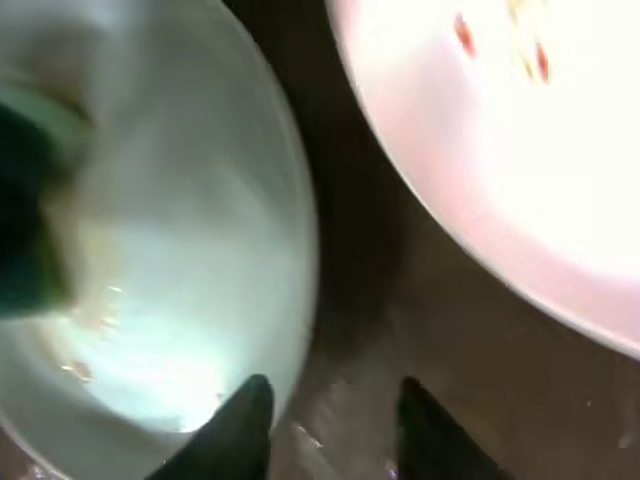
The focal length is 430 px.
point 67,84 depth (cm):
16.7
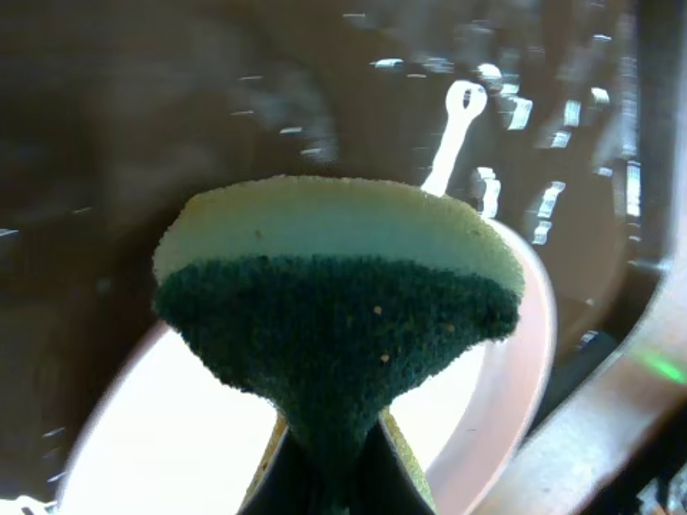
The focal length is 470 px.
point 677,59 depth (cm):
19.2
